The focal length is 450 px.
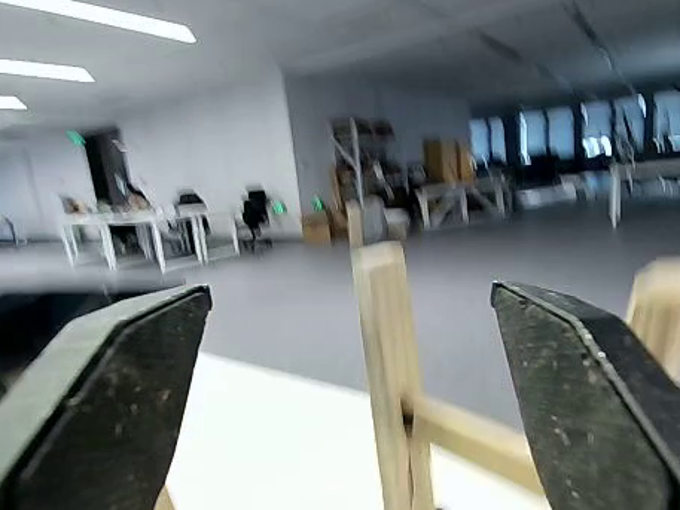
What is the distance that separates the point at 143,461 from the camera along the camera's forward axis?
7.1 centimetres

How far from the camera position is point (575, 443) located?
2.64 inches

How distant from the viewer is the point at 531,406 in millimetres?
81

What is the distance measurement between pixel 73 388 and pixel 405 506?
0.315 m

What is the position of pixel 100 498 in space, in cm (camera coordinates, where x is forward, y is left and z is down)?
(6.1, 3.3, 3.4)

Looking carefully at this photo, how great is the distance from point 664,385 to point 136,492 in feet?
0.253

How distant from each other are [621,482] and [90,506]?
70 millimetres

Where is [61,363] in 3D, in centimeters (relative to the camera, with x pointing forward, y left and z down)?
(6.2, 3.9, 1.5)

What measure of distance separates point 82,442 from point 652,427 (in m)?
0.071

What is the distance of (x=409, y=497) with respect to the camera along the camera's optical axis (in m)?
0.314

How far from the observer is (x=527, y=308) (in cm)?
8.4

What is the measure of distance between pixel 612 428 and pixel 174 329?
7.2 cm

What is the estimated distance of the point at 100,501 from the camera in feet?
0.201

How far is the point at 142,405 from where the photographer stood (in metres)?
0.071

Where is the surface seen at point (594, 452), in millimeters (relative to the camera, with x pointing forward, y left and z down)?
(62, -35, 28)

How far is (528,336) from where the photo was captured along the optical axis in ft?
0.272

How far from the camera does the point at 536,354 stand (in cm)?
8.0
